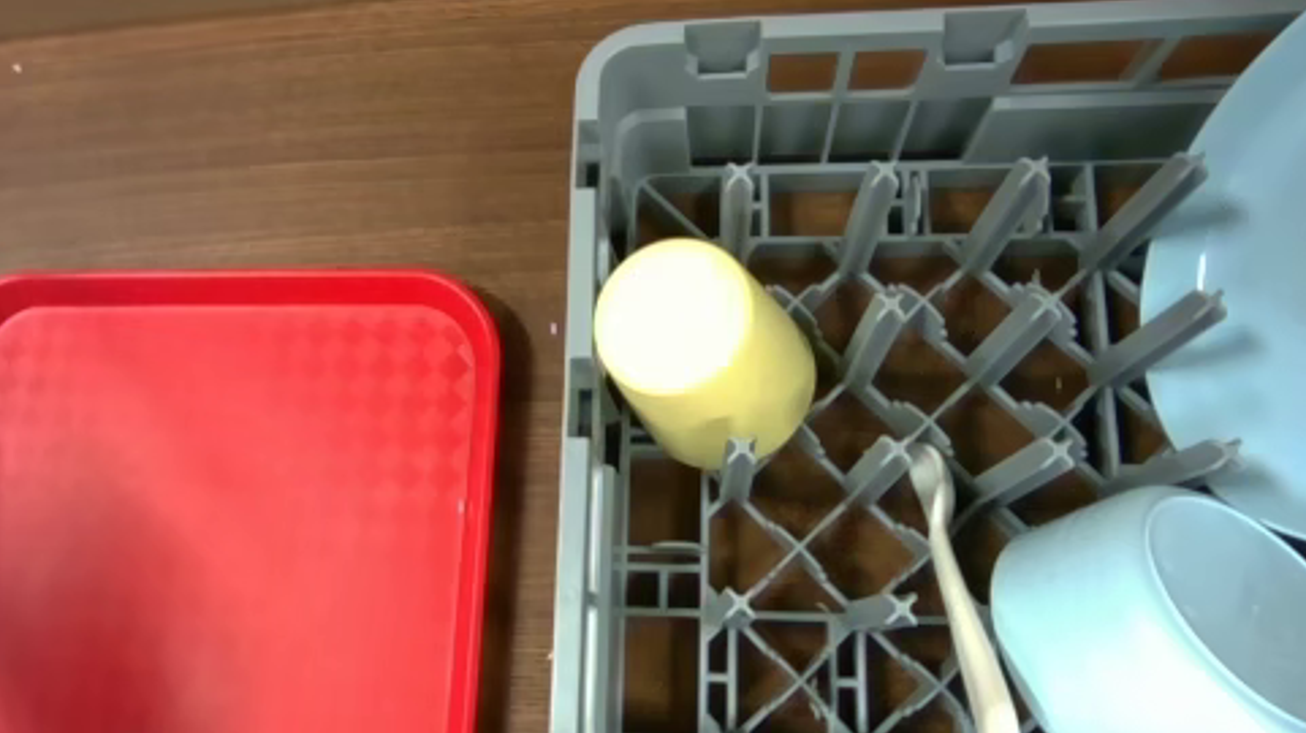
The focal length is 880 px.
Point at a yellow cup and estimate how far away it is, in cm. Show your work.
Position in the image: (701, 346)
Edge pixels: (633, 405), (772, 301)
Apparent size = sqrt((772 - 633)**2 + (405 - 301)**2) = 174 px
Physical size ~ 6.2 cm
Distance from the camera = focal length * physical size / apparent size = 880 * 6.2 / 174 = 31.4 cm
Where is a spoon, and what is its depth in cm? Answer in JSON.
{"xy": [981, 669], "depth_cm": 27.7}
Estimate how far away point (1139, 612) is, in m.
0.255
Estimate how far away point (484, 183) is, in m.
0.448
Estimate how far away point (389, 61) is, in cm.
47.1
